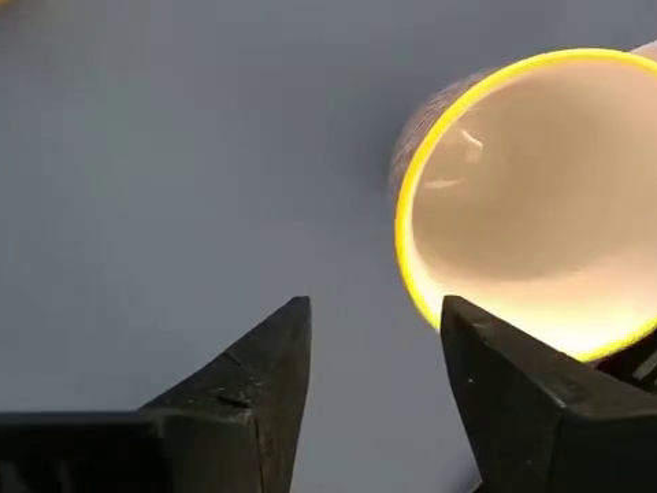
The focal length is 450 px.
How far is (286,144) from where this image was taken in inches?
8.57

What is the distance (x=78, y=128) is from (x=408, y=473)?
279mm

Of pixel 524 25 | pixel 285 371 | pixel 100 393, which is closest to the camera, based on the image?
pixel 285 371

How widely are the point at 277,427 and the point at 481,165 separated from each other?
0.175 meters

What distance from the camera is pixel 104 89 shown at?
21.3cm

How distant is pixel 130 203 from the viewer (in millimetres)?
232

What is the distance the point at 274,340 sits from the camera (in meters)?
0.080

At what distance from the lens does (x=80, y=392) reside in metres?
0.275

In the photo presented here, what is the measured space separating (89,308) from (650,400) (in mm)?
265

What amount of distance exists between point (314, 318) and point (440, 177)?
0.104 meters

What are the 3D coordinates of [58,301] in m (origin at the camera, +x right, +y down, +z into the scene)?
(-0.151, 0.031, 0.254)

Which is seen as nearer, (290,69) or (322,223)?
(290,69)

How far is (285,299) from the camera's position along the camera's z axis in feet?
0.812

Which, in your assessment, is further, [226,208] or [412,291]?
[226,208]

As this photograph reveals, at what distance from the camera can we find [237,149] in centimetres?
22.0

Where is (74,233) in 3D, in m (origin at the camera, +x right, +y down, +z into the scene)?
(-0.134, -0.007, 0.239)

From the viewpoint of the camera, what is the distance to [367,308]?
24.7 centimetres

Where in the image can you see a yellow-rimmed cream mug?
(567, 206)
